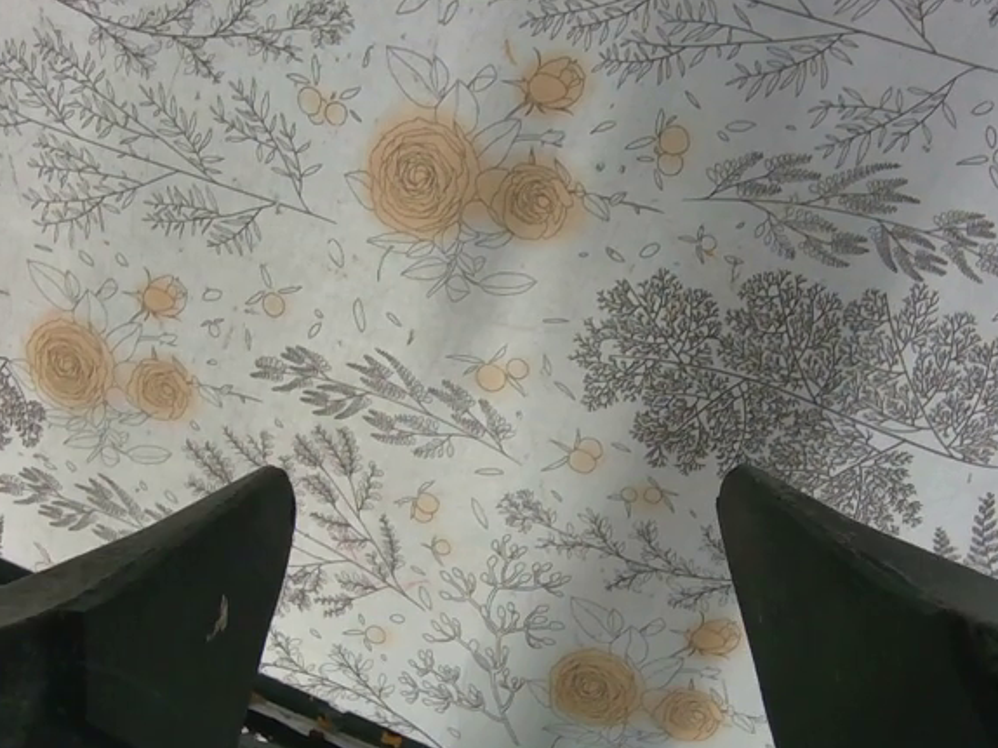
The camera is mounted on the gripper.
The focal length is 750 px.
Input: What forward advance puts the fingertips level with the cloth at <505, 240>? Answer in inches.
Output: The cloth at <505, 240> is 5.3 inches ahead.
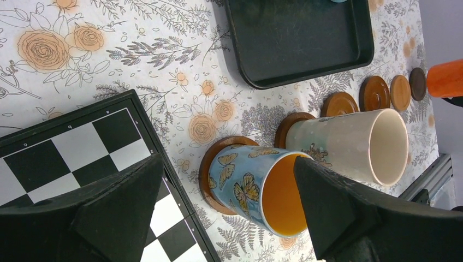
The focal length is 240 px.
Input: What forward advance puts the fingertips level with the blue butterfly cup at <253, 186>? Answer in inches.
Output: The blue butterfly cup at <253, 186> is 0.8 inches ahead.
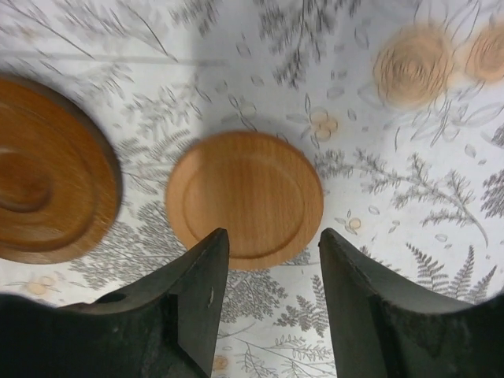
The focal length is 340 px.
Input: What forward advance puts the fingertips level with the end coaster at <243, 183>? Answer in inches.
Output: The end coaster at <243, 183> is 1.8 inches ahead.
